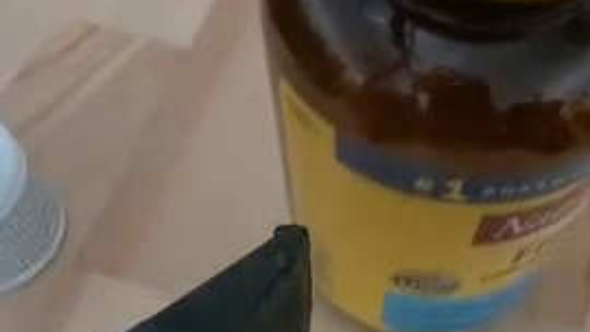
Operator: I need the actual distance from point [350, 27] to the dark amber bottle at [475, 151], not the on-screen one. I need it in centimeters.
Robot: ~2.6 cm
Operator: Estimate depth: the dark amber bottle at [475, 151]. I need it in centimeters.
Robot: ~10.4 cm
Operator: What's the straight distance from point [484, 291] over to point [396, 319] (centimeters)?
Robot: ~2.6 cm
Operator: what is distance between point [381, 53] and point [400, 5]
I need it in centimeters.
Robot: ~0.8 cm
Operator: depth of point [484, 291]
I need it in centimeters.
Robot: ~15.4 cm
